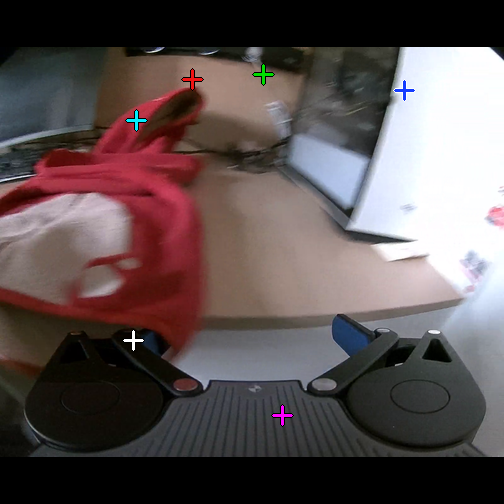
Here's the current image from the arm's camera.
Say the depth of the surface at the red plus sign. 0.46 metres
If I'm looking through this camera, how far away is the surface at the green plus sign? 0.47 metres
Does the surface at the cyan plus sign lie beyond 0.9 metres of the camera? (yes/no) no
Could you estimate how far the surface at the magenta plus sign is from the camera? 0.05 metres
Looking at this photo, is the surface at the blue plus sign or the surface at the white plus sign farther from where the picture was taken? the surface at the blue plus sign
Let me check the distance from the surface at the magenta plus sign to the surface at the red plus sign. 0.68 metres
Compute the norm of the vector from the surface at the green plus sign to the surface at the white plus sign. 0.66 metres
